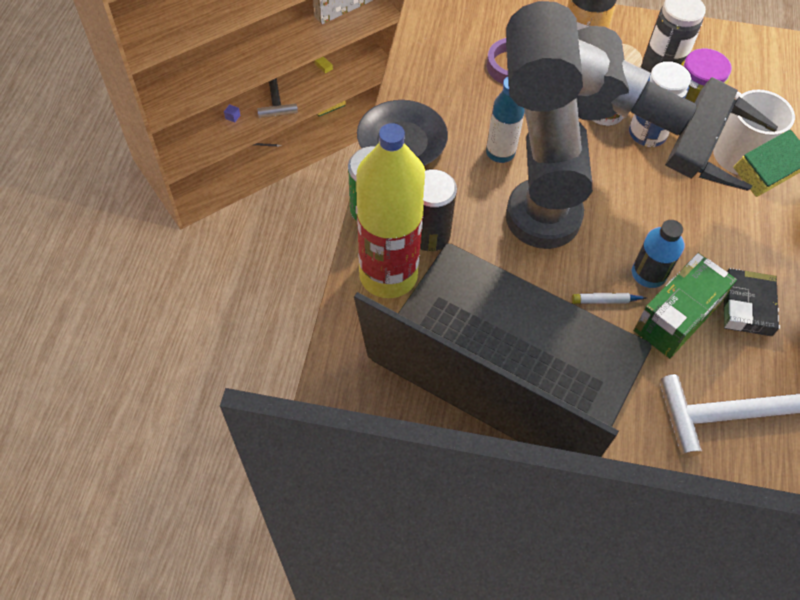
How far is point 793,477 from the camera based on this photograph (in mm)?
1132

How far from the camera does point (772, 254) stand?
1.31 metres

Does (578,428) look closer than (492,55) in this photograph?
Yes

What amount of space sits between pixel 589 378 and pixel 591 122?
0.49 meters

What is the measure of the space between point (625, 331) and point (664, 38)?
0.53 m

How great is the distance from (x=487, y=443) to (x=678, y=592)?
1.471 feet

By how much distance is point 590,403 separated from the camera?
1.17 metres

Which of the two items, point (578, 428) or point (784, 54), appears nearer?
point (578, 428)

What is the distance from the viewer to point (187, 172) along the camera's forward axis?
2299 mm

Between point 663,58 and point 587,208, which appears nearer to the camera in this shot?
point 587,208

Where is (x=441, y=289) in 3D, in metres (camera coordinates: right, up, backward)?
(0.061, 0.015, -1.254)

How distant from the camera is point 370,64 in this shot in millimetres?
2522

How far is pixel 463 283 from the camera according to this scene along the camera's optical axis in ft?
4.14

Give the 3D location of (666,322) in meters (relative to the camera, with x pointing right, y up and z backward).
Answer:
(0.366, -0.031, -1.168)

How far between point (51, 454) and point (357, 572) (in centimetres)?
111.3

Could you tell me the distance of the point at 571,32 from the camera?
1.02 m

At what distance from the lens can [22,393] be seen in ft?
7.17
